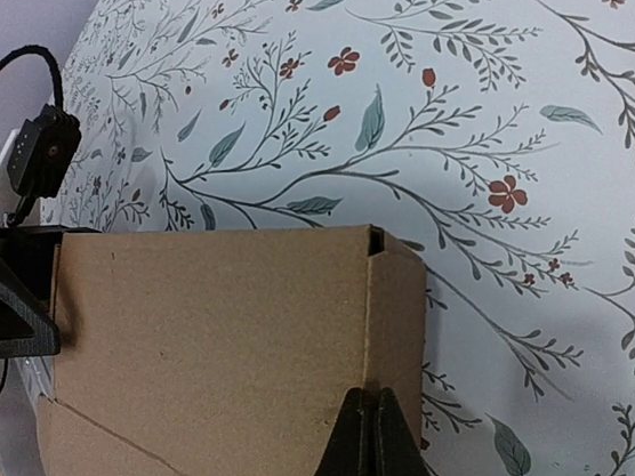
Pushing the cardboard at (216, 348) leftward: does that bring it nearer the image centre? No.
If a spotlight crossed the photo starting at the left edge, would it light the red flower at (505, 194) after or before lighting the centre? After.
